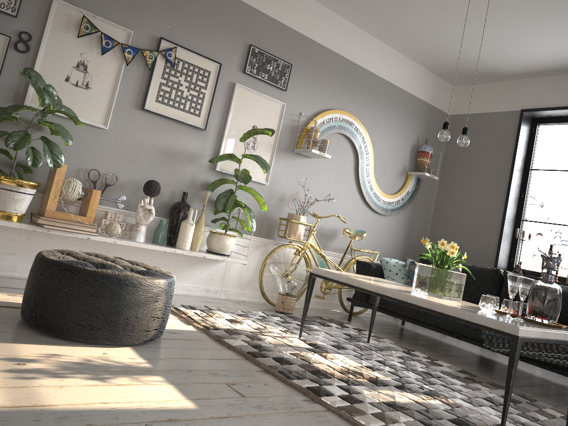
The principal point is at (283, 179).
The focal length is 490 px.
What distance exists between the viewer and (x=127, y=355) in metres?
2.23

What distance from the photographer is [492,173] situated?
5.70 meters

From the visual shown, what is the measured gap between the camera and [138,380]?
6.41 feet

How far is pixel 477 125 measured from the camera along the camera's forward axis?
6005mm

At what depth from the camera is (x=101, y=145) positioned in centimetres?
371

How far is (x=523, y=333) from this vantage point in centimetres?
224

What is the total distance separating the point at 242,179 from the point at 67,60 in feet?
5.16

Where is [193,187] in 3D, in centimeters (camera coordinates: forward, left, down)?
(419, 77, 7)

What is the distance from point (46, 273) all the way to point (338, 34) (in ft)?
12.5

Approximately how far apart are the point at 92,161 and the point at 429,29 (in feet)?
11.4

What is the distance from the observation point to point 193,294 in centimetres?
420

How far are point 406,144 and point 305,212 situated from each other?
183cm

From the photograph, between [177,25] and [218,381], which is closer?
[218,381]

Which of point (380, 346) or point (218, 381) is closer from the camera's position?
point (218, 381)

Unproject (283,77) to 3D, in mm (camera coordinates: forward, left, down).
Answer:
(4674, 8, -967)

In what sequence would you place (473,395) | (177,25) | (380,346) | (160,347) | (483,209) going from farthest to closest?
(483,209) → (177,25) → (380,346) → (473,395) → (160,347)

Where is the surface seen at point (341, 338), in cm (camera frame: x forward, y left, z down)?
(364, -43, 118)

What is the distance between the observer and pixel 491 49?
5096 millimetres

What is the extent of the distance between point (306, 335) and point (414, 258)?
2967mm

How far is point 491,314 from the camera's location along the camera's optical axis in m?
2.55

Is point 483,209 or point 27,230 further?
point 483,209

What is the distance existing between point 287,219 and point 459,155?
2.75 m

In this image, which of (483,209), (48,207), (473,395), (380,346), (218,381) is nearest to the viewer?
(218,381)
